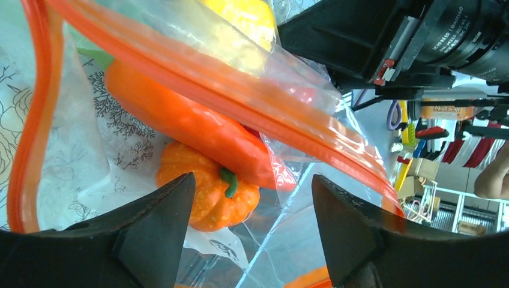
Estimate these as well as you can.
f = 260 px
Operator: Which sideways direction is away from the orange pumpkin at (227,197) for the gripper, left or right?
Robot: Right
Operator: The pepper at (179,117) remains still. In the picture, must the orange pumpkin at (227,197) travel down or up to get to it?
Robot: Up
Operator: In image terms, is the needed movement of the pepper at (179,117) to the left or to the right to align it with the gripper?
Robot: Right
